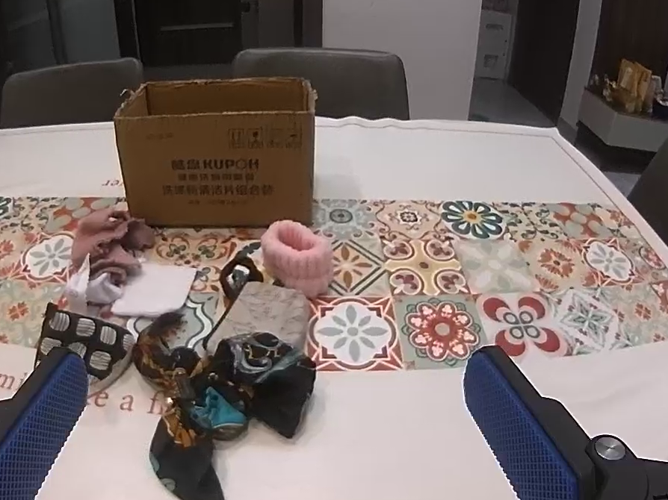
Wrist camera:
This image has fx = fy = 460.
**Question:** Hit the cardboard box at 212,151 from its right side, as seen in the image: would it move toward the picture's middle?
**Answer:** No.

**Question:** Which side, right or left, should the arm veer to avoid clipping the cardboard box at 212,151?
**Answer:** Right.

